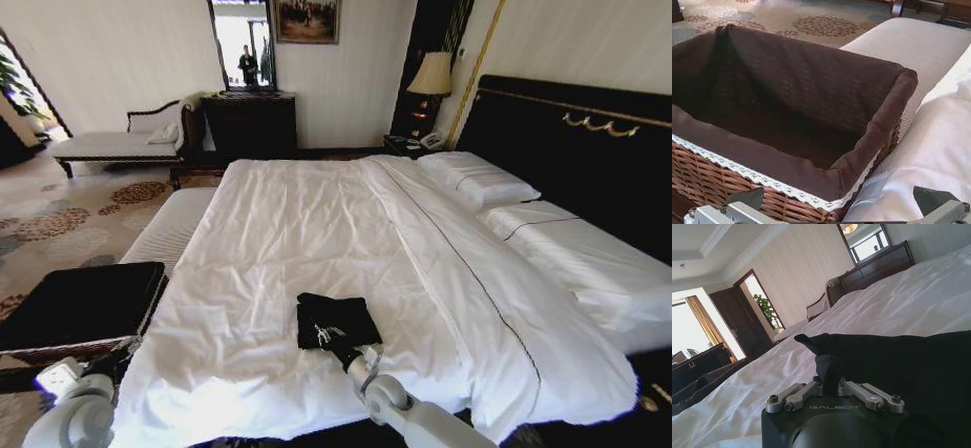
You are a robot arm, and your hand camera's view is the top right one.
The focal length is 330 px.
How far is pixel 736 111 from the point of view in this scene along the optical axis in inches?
27.88

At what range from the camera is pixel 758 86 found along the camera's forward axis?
0.690m

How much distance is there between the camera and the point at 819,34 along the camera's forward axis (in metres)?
2.563

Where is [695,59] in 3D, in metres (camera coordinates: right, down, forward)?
(-0.240, -0.099, 0.622)

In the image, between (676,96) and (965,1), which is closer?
(676,96)

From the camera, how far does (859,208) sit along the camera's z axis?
0.360m

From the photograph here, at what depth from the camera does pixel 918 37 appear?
136.0cm

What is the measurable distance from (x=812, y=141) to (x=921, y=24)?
3.559ft

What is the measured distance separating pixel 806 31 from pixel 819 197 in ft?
7.847

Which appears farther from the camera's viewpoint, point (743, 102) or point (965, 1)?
point (965, 1)

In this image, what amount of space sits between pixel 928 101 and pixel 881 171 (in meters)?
0.190

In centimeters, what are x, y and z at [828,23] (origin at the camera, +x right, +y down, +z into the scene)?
(5.7, -75.0, 280.5)

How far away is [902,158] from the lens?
1.298 feet

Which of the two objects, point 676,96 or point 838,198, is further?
point 676,96

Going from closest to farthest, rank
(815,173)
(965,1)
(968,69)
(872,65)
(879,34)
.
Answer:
(815,173) < (872,65) < (968,69) < (879,34) < (965,1)

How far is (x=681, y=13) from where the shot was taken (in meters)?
2.618

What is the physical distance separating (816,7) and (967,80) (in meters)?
2.802

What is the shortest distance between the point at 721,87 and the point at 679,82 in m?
0.101

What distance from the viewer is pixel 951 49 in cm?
125.8

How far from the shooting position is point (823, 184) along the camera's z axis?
1.079 feet

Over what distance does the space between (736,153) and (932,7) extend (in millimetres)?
3329

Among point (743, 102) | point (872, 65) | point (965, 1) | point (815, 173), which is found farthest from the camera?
point (965, 1)

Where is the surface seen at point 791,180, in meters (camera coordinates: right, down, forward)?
(-0.032, 0.073, 0.349)
